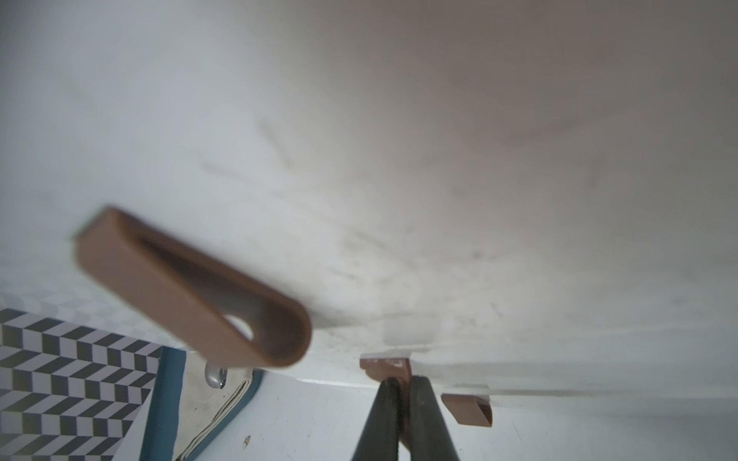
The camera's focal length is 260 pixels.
Query: between the spot at pixel (538, 445) and the top handle @ (191, 287) which is further from camera
Result: The spot at pixel (538, 445).
Query: Now determine: the bottom handle @ (467, 409) or the spot at pixel (414, 370), which is farther from the camera?
Result: The bottom handle @ (467, 409).
Query: What's the straight distance from the spot at pixel (178, 405) over to the top handle @ (191, 287)?
Result: 0.465 m.
Query: Please report the distance between the lens and the spot at pixel (212, 373).
Result: 0.337 m.
Query: how far between the spot at pixel (414, 370) and the bottom handle @ (467, 409)
Result: 0.067 m.
